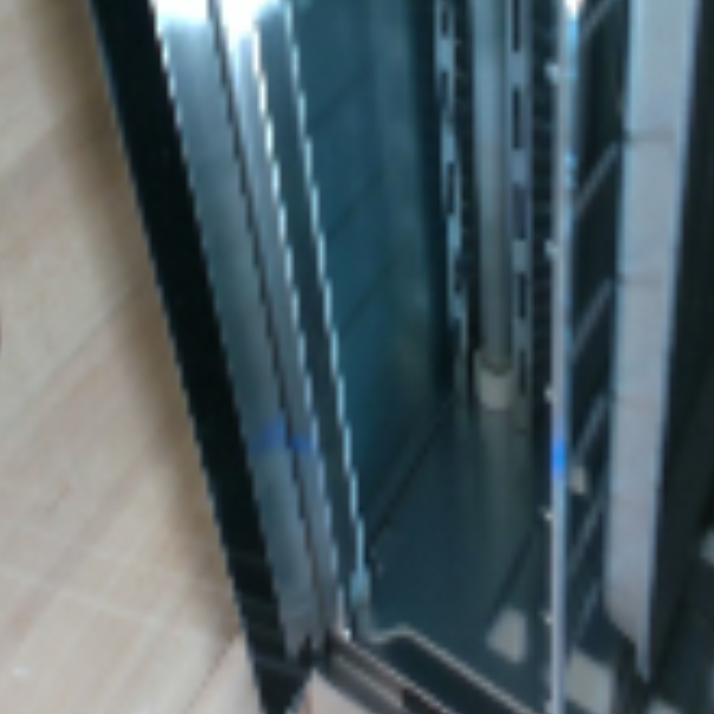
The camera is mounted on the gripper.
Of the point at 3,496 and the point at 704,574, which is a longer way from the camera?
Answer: The point at 704,574
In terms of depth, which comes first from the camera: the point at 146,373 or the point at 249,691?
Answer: The point at 146,373
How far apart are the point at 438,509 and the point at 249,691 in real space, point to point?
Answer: Approximately 76 mm
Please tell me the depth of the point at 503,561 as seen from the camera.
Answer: Approximately 254 mm
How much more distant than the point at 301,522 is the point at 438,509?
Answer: Approximately 40 mm
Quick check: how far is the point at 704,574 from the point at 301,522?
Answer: Approximately 119 mm
